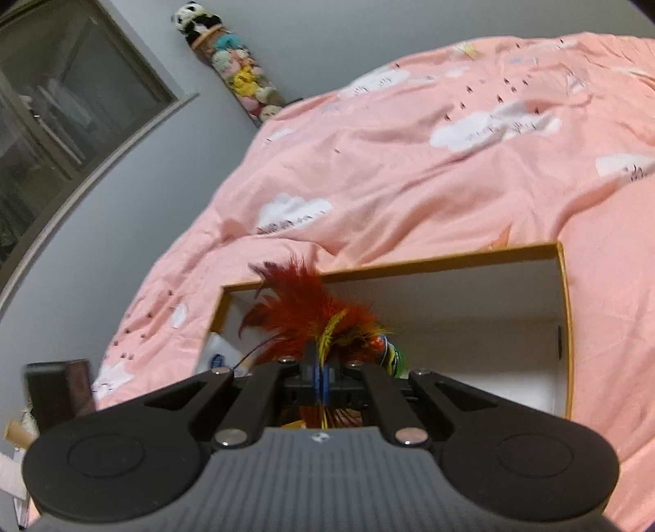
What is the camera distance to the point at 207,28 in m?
1.457

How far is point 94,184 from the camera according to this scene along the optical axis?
1.147m

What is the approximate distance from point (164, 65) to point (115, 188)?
93.3 centimetres

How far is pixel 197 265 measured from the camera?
575mm

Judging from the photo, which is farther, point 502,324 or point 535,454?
point 502,324

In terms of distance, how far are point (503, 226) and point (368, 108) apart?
40.1 centimetres

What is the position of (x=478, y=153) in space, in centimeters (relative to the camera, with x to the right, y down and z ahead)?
(20.8, -16.3, 35.2)

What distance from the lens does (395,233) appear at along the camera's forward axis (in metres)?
0.367

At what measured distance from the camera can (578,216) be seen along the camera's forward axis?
21.4 cm

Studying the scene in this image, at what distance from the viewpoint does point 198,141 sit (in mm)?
1678

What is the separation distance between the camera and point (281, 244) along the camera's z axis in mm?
447

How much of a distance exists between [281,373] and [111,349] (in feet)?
2.205

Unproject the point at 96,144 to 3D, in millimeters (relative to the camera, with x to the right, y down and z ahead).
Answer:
(-1246, -712, 1225)

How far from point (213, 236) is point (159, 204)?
1140 millimetres

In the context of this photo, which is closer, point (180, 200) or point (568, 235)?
point (568, 235)

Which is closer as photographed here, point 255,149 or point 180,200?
point 255,149

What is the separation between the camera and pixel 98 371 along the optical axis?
1105mm

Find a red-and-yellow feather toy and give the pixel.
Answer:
[303, 315]
